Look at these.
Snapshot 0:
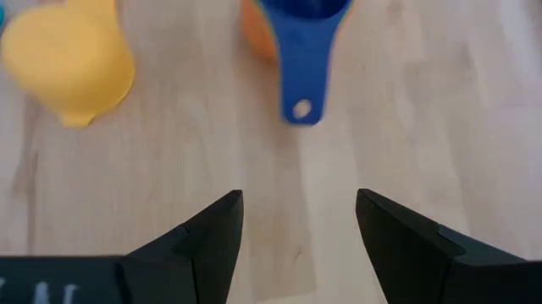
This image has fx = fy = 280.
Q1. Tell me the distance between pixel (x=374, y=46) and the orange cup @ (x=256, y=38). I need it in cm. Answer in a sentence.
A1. The Euclidean distance from pixel (x=374, y=46) to the orange cup @ (x=256, y=38) measures 11.2 centimetres.

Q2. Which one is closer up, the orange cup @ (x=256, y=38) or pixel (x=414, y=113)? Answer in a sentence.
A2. Checking the orange cup @ (x=256, y=38) against pixel (x=414, y=113), the one with less depth is the orange cup @ (x=256, y=38).

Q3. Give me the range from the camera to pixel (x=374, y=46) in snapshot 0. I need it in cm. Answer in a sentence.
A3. The z-distance from the camera to pixel (x=374, y=46) in snapshot 0 is 24.8 centimetres.

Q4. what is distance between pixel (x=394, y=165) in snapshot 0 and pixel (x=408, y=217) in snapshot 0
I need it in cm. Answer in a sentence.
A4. The estimated distance from pixel (x=408, y=217) in snapshot 0 to pixel (x=394, y=165) in snapshot 0 is 16.0 centimetres.

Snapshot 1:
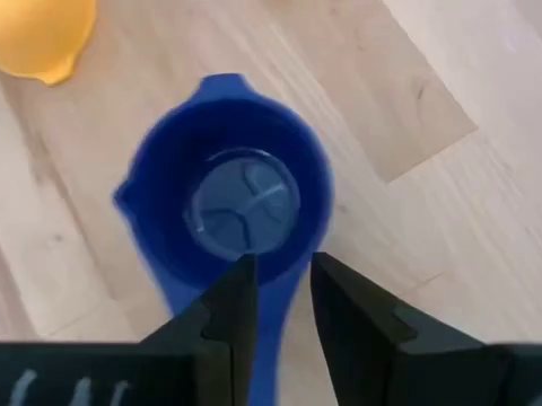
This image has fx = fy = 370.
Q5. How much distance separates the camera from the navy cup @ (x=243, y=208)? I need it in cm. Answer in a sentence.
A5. The navy cup @ (x=243, y=208) has a depth from the camera of 16.7 centimetres.

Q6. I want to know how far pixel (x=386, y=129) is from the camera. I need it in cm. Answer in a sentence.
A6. The photo places pixel (x=386, y=129) at a depth of 17.0 centimetres.

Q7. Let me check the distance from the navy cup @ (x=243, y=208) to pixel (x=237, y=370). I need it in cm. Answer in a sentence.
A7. The actual distance between the navy cup @ (x=243, y=208) and pixel (x=237, y=370) is close to 10.6 centimetres.

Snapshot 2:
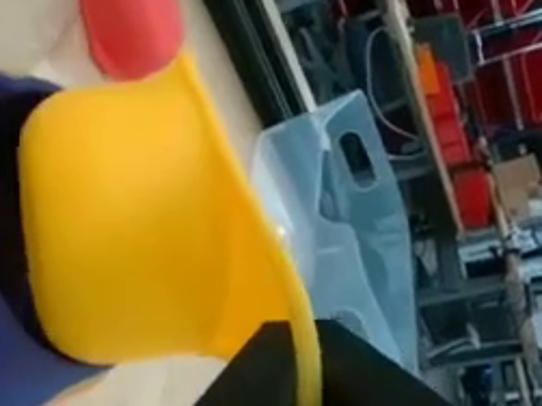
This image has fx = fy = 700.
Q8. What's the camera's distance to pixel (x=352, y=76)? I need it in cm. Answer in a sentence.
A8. Seen from the camera, pixel (x=352, y=76) lies at a depth of 351.4 centimetres.

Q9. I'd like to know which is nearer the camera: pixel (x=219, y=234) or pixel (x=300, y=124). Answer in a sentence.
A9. Of pixel (x=219, y=234) and pixel (x=300, y=124), the one in front from the camera's view is pixel (x=219, y=234).

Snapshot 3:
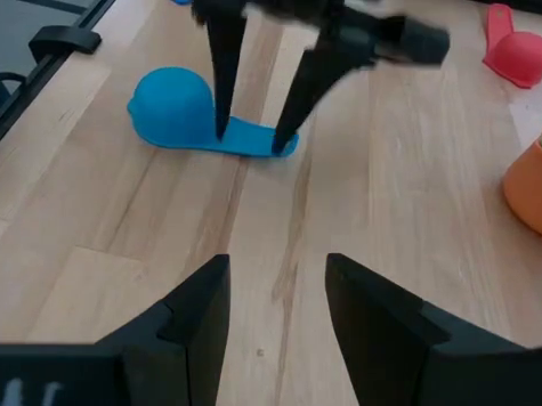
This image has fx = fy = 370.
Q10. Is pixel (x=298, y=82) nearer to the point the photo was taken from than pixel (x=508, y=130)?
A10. Yep

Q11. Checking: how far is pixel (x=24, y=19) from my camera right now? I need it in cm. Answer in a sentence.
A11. The range from the camera to pixel (x=24, y=19) is 148.7 centimetres.

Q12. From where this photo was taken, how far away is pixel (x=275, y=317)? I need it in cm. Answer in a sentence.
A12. Pixel (x=275, y=317) lies at roughly 21.7 centimetres from the camera.

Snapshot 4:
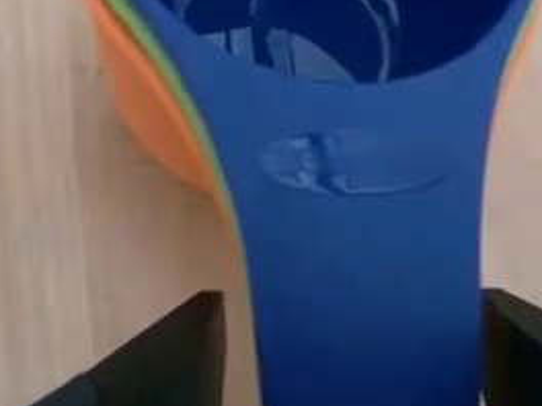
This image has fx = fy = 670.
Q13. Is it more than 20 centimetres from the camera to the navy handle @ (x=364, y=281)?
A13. Nope

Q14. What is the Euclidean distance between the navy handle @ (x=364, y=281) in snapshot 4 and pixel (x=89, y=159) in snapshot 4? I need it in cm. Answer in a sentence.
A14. The navy handle @ (x=364, y=281) in snapshot 4 and pixel (x=89, y=159) in snapshot 4 sit about 8.0 centimetres from each other.

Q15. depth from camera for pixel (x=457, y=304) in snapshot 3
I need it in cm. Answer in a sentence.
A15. The camera sees pixel (x=457, y=304) in snapshot 3 at a depth of 24.3 centimetres.

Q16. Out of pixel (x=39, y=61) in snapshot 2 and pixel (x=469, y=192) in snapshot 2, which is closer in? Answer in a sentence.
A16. Of the two, pixel (x=39, y=61) in snapshot 2 and pixel (x=469, y=192) in snapshot 2, the one nearest the camera is pixel (x=39, y=61) in snapshot 2.

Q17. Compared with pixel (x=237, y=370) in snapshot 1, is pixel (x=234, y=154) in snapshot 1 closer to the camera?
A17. Nope

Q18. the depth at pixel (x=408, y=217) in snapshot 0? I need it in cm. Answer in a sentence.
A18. The range from the camera to pixel (x=408, y=217) in snapshot 0 is 7.9 centimetres.

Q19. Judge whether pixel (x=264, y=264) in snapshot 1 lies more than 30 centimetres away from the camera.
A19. Nope

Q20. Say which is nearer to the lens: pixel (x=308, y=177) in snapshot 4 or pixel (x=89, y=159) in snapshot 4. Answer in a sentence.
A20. Pixel (x=308, y=177) in snapshot 4 and pixel (x=89, y=159) in snapshot 4 differ in depth, and the closer of them is pixel (x=308, y=177) in snapshot 4.

